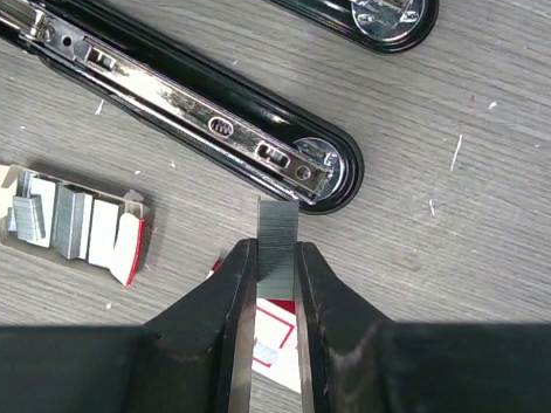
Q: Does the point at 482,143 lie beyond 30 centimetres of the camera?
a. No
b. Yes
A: a. No
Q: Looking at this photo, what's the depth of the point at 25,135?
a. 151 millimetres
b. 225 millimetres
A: b. 225 millimetres
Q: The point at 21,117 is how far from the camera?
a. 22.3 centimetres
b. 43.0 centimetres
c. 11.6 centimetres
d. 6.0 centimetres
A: a. 22.3 centimetres
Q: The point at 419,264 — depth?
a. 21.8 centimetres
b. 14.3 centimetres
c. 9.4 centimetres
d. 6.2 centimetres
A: a. 21.8 centimetres
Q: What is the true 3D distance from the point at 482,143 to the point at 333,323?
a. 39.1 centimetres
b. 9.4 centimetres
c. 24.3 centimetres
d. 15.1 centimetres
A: d. 15.1 centimetres
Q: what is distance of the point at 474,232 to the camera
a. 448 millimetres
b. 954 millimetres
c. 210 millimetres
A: c. 210 millimetres
